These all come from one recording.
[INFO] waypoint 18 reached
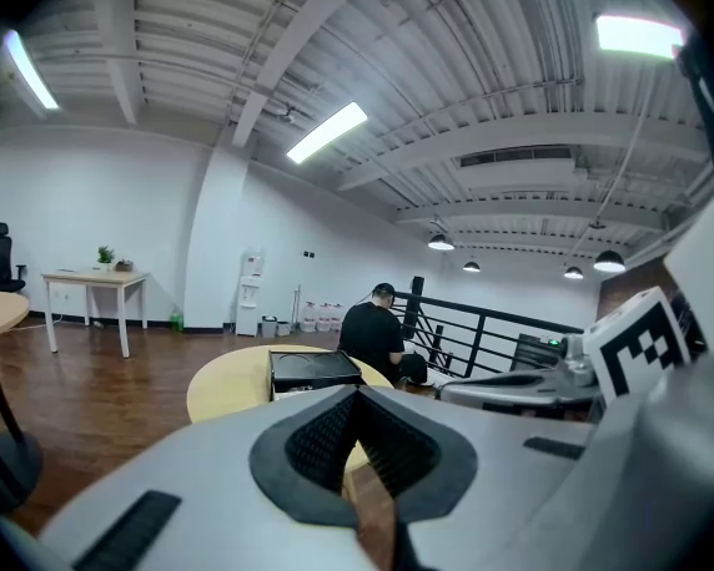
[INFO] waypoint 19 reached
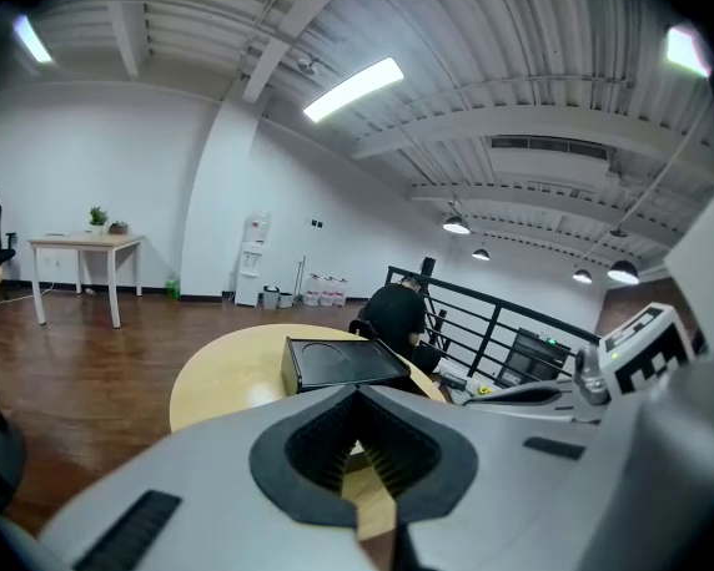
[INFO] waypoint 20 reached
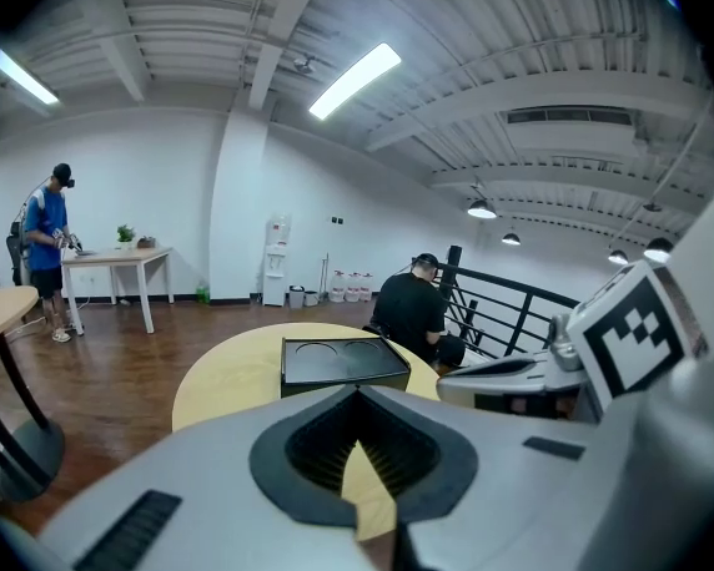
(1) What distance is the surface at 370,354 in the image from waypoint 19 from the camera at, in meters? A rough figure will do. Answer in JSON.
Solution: {"estimate_m": 0.4}
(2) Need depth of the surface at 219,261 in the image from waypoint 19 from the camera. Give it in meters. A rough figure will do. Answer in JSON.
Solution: {"estimate_m": 2.0}
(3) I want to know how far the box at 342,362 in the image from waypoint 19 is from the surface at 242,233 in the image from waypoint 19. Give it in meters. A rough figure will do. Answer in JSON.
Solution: {"estimate_m": 2.5}
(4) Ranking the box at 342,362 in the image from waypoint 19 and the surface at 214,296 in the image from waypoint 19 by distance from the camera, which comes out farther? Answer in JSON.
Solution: {"estimate": "surface at 214,296 in the image from waypoint 19"}
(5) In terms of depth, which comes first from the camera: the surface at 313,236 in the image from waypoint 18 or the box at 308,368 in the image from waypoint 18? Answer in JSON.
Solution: {"estimate": "box at 308,368 in the image from waypoint 18"}
